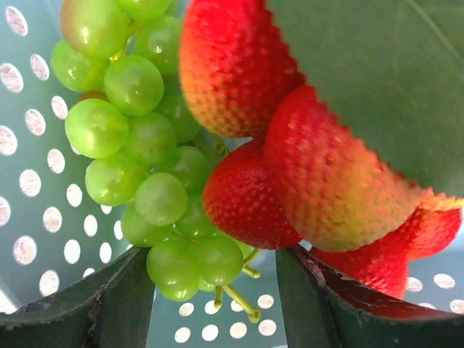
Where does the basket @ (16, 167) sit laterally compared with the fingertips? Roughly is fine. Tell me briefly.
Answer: The off-center distance of the basket @ (16, 167) from the gripper centerline is 2 inches left.
